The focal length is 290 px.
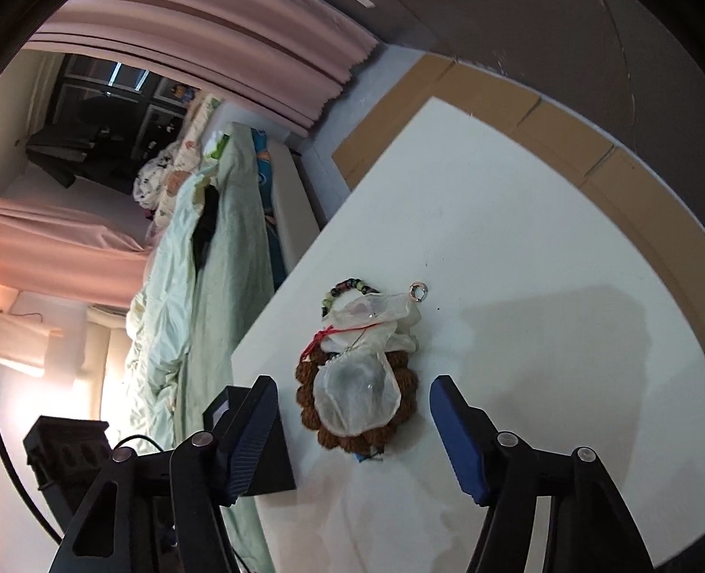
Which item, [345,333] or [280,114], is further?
[280,114]

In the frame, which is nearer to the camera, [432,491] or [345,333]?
[432,491]

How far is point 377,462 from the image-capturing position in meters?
0.184

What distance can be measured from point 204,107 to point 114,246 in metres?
1.079

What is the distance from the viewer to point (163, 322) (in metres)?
0.812

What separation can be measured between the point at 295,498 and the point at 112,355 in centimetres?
253.1

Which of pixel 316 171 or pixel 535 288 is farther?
pixel 316 171

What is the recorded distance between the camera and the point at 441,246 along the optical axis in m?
0.190

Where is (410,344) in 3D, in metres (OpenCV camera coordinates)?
(0.038, 0.037, 0.185)

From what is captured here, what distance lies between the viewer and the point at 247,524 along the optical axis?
0.303 m

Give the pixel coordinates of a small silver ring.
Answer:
[417, 291]

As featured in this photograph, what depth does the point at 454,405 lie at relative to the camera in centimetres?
9.0

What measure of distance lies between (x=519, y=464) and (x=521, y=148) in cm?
17.7

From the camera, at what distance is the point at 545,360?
12.1cm

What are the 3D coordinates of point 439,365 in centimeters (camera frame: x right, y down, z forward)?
(5.4, 4.8, 17.1)

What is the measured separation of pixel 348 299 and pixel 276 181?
0.946 meters

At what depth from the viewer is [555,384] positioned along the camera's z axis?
0.113 metres

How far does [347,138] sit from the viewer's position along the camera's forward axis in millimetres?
1237
